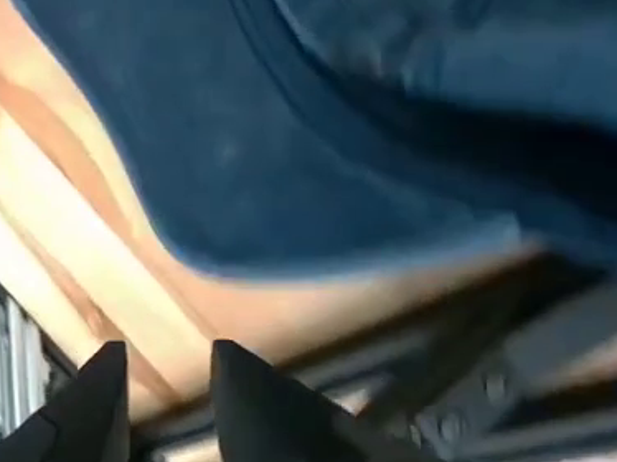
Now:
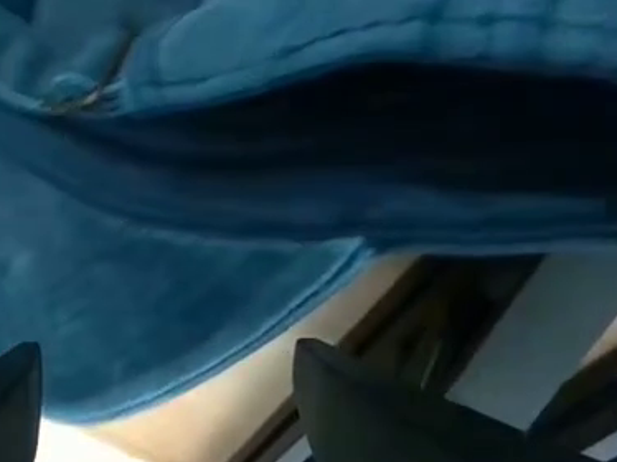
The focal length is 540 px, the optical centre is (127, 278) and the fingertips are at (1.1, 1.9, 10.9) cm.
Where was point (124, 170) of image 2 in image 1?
[358, 121]
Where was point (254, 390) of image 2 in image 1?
[323, 313]
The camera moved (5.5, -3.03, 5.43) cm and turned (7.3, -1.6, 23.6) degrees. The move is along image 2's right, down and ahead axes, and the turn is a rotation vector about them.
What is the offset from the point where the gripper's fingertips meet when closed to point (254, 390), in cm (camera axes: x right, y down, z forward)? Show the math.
Same point in image 1: (323, 313)
Lens distortion: small
Corrected for the turn = (323, 313) rotated by (-7.3, 1.6, -23.6) degrees = (353, 295)
Disparity in x = 353 - 254 = 99 px
Pixels from centre = 353 - 127 = 226 px
Depth = (focal length * move right - pixels from centre * move ahead) / disparity = (540 * 5.5 - 226 * 5.43) / 99 = (2970 - 1227.18) / 99 = 1742.82 / 99 = 17.6 cm
Right of the camera = (x - centre x) * depth / focal length = (254 - 127) * 17.6 / 540 = 4.1 cm
Down from the camera = (y - centre y) * depth / focal length = (390 - 278) * 17.6 / 540 = 3.7 cm
From the fingertips = (right, down, depth) - fingertips = (4.1, 3.7, 17.6) - (1.1, 1.9, 10.9) = (3.0, 1.8, 6.7) cm
Between the fingers? no
